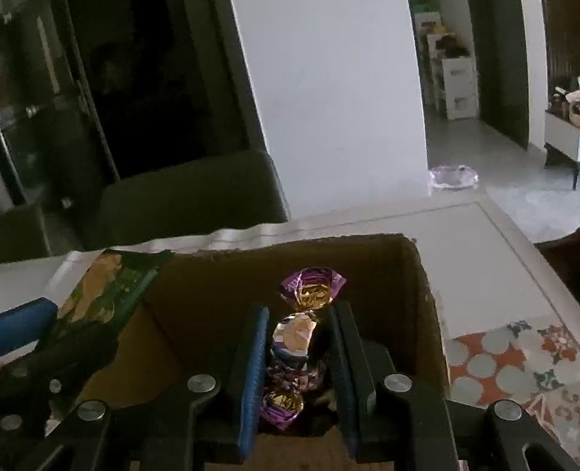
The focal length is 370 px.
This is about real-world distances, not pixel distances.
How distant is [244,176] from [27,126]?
59.54 inches

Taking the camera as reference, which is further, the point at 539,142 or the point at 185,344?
the point at 539,142

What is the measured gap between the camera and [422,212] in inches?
20.93

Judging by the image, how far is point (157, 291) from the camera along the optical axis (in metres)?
0.293

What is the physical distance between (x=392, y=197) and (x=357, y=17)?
0.701 m

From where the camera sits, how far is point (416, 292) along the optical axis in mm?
220

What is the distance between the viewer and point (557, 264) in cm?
43.1

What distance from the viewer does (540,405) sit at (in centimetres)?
23.3

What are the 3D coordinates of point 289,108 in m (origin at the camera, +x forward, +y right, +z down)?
(1.237, -0.004, -0.445)

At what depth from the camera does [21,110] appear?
4.508ft

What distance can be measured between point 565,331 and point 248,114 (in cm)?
118.4

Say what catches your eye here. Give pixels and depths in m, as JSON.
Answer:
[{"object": "purple-and-gold wrapped candy", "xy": [293, 340], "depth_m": 0.107}]

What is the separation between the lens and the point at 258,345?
95 millimetres

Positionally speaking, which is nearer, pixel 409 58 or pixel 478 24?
pixel 409 58

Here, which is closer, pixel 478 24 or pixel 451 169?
pixel 451 169

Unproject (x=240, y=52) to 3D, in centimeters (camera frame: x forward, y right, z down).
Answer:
(113.5, -17.1, -62.1)

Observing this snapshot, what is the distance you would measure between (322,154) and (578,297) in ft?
3.381

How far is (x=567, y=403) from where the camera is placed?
0.222m
